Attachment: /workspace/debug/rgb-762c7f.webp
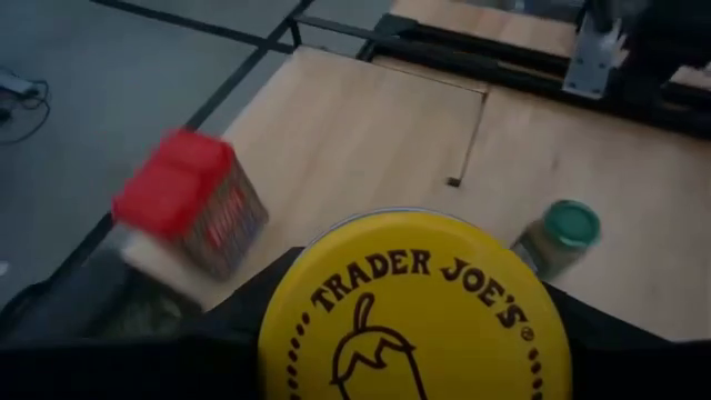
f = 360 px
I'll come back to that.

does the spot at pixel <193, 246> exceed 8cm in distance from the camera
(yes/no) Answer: yes
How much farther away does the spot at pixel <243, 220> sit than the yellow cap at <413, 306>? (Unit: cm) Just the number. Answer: 17.9
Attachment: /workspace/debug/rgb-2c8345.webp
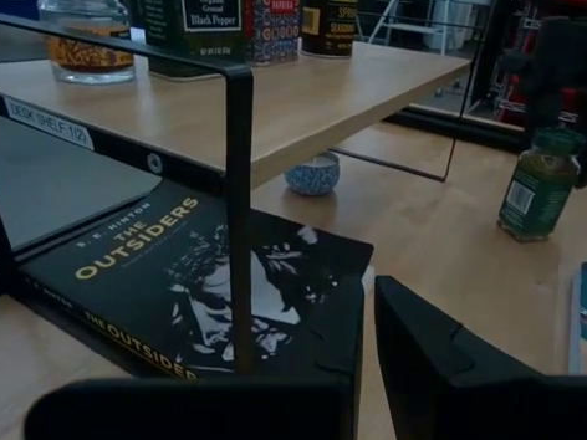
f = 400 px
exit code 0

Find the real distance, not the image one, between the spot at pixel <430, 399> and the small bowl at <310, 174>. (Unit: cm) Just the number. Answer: 38.6
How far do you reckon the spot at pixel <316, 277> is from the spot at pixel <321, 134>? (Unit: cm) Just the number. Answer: 12.3
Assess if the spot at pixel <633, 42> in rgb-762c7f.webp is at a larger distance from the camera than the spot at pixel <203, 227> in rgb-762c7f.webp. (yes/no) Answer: yes
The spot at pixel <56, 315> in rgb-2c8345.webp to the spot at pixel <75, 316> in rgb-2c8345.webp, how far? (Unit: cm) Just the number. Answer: 1.7
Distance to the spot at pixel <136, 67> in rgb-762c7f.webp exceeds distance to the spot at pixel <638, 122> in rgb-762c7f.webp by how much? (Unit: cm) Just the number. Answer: 138.2
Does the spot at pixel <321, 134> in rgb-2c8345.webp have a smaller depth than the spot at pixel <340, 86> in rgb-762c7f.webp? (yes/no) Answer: yes
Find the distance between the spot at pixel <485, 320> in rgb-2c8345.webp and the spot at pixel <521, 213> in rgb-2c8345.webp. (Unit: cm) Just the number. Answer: 15.1
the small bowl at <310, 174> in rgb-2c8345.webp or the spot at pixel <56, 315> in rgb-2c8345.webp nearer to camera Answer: spot at pixel <56, 315> in rgb-2c8345.webp
